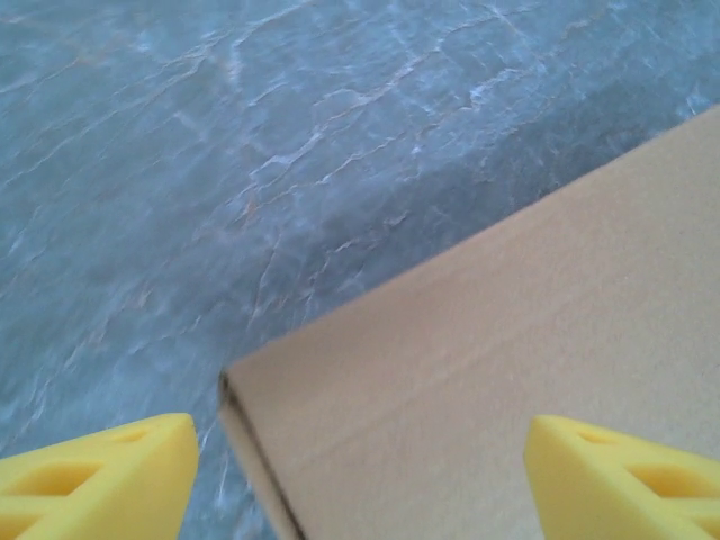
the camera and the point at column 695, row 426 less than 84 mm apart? no
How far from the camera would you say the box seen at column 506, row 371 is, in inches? The box seen at column 506, row 371 sits 7 in from the camera.
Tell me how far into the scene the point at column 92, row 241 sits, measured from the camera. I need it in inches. The point at column 92, row 241 has a depth from the camera of 8 in.
